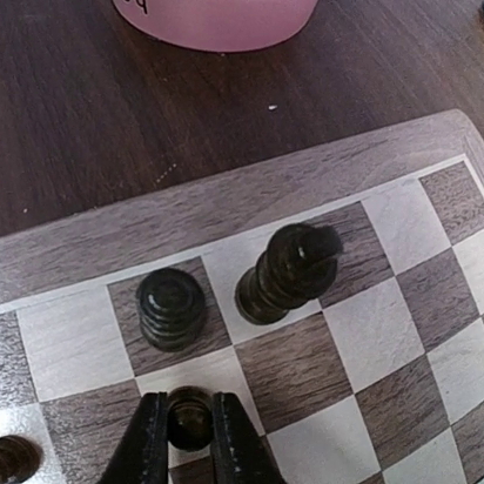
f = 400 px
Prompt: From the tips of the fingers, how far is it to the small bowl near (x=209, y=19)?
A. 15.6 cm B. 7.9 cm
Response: A

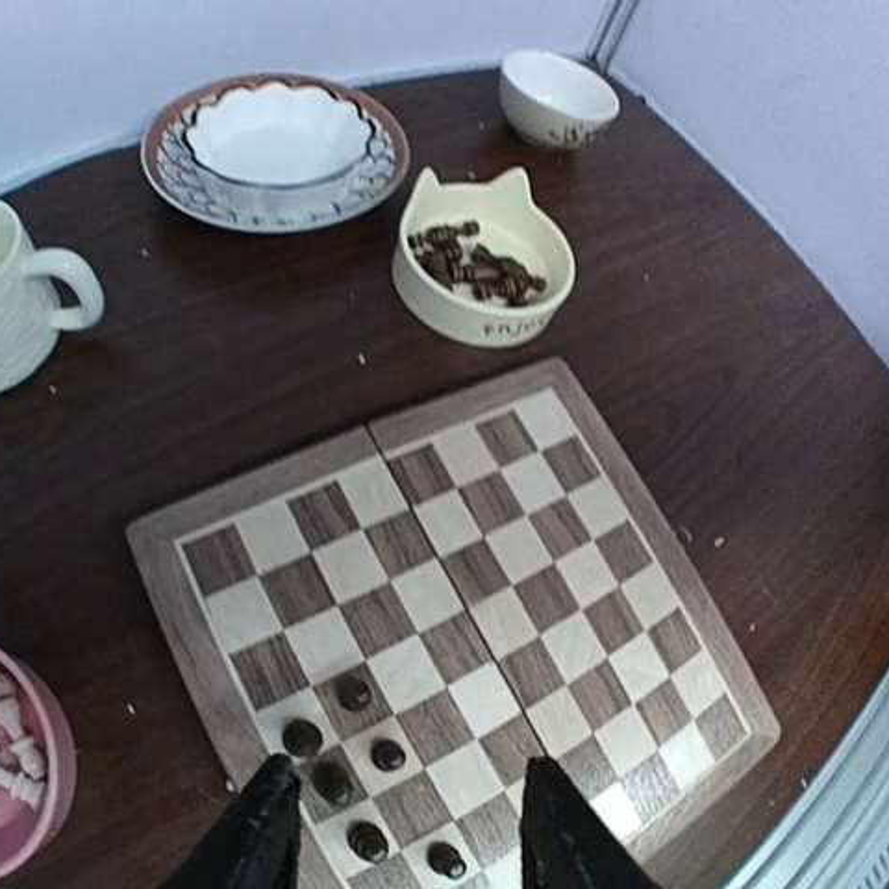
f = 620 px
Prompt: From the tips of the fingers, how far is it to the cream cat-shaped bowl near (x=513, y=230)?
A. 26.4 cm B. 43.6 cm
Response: B

